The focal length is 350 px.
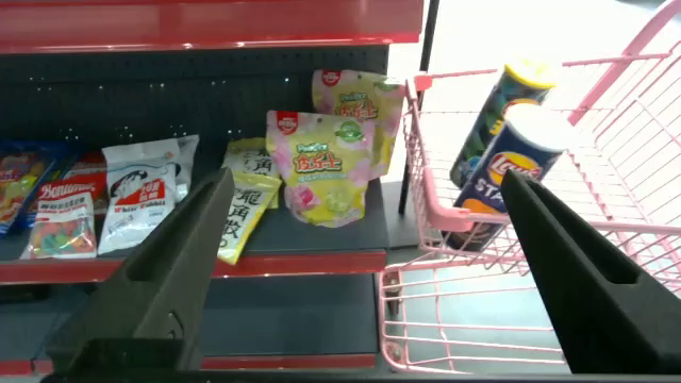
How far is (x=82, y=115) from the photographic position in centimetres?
71.3

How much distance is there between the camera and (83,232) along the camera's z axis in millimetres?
607

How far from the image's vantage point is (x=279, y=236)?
617mm

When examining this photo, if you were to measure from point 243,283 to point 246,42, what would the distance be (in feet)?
2.635

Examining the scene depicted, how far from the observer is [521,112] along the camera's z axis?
14.08 inches

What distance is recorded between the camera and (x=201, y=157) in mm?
747

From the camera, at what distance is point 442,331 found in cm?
100.3

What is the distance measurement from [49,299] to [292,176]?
2.872ft

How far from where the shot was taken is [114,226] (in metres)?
0.609

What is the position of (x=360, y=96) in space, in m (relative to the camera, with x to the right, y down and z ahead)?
(0.038, -0.171, 0.624)

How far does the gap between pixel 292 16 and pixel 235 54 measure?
37.9 centimetres

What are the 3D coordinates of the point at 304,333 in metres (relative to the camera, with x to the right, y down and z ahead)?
(-0.086, 0.360, 0.884)

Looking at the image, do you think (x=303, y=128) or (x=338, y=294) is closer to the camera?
(x=303, y=128)

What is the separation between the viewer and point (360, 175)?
555 mm

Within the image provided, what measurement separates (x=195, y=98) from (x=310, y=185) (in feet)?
1.046

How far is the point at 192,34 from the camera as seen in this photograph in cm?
29.0

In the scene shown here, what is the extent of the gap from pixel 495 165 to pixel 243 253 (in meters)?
0.421

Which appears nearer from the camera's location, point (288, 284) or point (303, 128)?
point (303, 128)

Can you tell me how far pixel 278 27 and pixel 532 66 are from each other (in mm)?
319

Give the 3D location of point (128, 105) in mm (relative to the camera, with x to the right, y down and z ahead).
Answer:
(-424, -173, 700)

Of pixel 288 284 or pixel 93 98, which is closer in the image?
pixel 93 98
